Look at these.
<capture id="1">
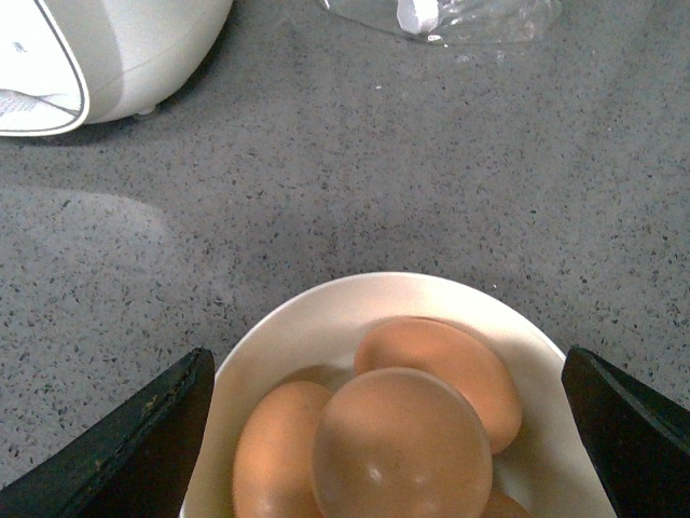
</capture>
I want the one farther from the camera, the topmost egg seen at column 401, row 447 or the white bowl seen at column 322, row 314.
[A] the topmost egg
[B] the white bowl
B

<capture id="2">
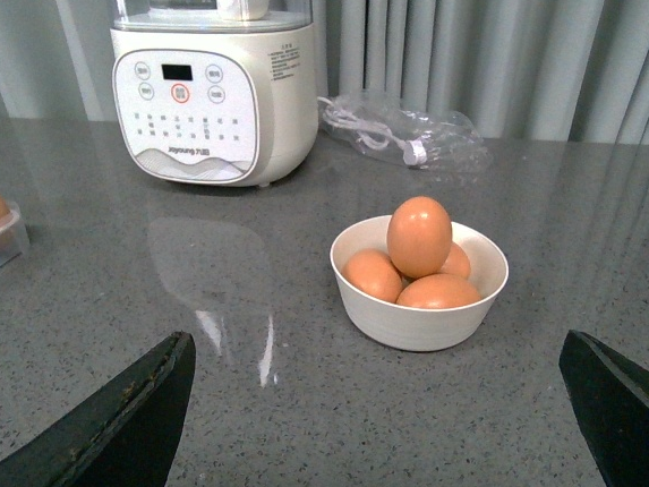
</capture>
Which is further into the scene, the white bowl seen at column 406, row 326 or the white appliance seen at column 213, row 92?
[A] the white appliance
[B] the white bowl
A

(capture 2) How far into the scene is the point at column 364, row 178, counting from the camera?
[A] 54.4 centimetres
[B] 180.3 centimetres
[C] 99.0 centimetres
A

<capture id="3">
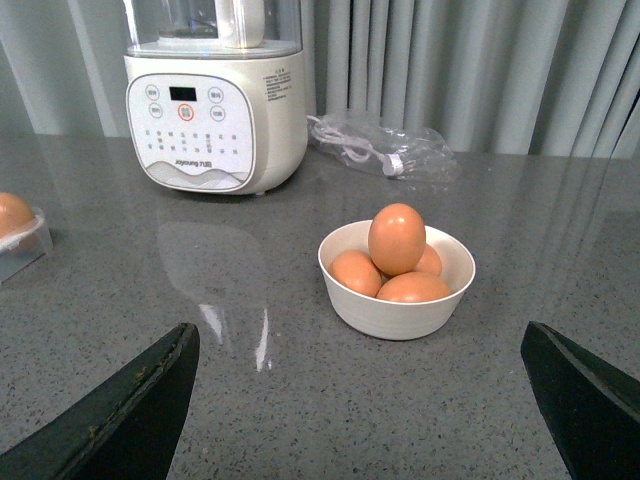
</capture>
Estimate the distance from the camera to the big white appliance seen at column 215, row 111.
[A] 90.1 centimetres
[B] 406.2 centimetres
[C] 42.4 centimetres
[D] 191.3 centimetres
C

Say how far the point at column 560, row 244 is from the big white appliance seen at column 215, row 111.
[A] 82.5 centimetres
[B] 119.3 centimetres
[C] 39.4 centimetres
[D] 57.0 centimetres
C

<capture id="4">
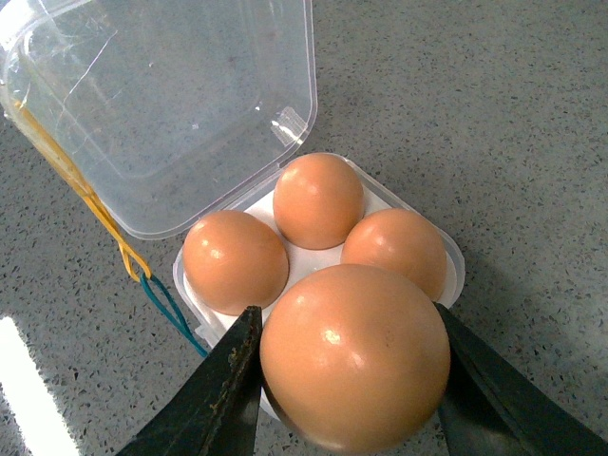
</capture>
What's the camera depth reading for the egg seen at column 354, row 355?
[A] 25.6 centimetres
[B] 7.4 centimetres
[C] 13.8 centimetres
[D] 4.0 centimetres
B

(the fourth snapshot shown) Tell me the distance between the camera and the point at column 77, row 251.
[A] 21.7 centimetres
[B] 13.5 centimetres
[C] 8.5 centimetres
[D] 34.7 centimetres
A

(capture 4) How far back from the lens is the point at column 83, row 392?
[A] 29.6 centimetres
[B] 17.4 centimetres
B

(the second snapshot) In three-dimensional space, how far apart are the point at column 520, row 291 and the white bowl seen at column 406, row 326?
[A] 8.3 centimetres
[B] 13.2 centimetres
B

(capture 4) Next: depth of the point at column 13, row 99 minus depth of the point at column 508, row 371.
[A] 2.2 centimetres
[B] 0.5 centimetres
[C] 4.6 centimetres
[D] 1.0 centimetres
A

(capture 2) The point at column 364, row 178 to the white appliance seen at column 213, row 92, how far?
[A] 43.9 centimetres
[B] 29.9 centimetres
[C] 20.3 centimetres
C

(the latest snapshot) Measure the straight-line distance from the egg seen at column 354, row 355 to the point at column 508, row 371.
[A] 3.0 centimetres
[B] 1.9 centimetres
A

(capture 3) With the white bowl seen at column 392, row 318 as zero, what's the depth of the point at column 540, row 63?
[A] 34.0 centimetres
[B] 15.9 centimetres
A

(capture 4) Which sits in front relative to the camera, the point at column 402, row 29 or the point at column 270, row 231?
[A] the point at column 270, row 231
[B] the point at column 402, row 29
A

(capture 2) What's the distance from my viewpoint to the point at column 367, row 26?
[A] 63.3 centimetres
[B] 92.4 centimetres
A

